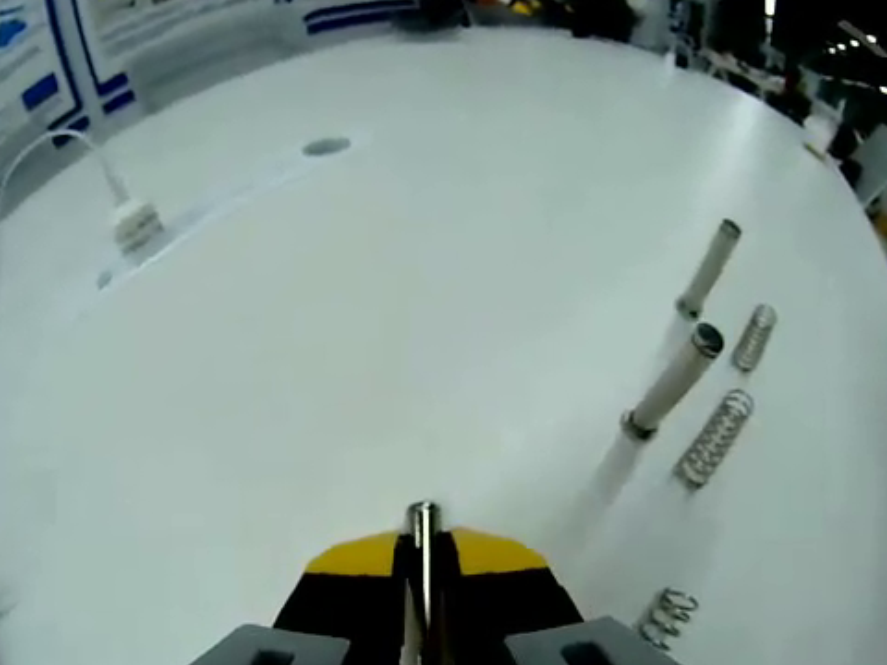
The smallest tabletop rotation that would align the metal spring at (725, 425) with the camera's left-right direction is 36°.
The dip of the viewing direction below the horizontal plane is 51°.
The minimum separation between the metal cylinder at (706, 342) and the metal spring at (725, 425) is 1.7 centimeters.
